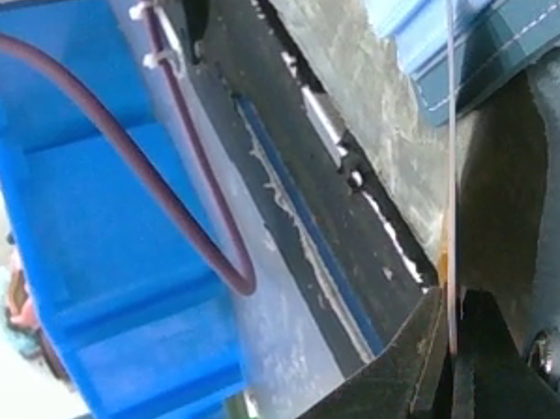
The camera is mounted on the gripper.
More than 5.6 in between the camera and the spot at (250, 101)?
yes
In terms of distance to the camera, which is greater: the spot at (238, 326) or the spot at (356, 406)?
the spot at (238, 326)
Depth of the spot at (551, 75) from the viewer, in inches? Roughly is fine.
around 4 in
